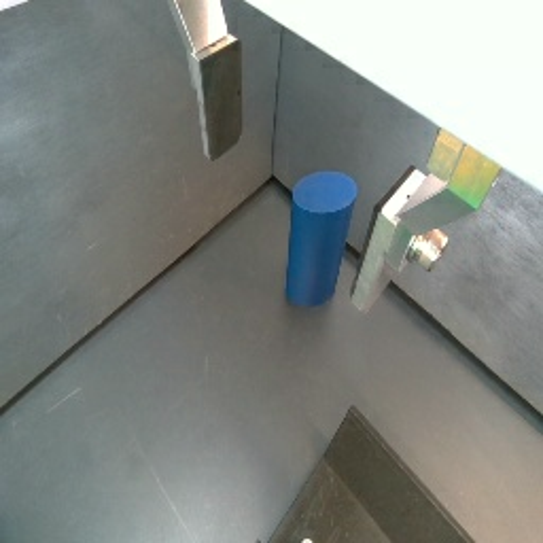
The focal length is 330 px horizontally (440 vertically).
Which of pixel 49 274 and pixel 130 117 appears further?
pixel 130 117

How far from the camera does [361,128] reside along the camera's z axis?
35.1 cm

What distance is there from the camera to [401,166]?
0.33m

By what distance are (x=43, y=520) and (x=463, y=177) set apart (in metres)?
0.31

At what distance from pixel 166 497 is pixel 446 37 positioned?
27.5cm

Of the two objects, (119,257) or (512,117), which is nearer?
(512,117)

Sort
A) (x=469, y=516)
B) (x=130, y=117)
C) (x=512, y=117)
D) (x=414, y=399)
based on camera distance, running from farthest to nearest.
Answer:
(x=130, y=117) → (x=414, y=399) → (x=469, y=516) → (x=512, y=117)

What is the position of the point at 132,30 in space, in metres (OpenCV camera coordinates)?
(-0.129, -0.177, 0.319)

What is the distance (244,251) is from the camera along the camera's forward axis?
14.47 inches

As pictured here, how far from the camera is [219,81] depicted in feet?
0.41

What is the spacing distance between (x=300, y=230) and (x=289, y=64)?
0.677ft

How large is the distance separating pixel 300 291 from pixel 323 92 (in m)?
0.18

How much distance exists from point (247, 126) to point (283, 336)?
0.19 metres

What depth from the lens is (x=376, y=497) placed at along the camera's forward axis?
0.789ft

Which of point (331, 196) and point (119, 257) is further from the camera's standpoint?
point (119, 257)

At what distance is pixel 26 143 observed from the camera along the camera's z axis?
28.0cm

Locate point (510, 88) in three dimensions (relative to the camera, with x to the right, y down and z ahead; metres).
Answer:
(0.045, -0.026, 0.061)

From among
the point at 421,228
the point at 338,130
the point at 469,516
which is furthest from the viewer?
the point at 338,130

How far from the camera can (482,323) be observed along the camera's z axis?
0.30 metres

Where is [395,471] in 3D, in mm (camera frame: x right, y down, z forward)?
(92, 105, 233)

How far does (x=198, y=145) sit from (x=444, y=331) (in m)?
0.29

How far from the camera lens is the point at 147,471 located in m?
0.26

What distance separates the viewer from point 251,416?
0.931 ft
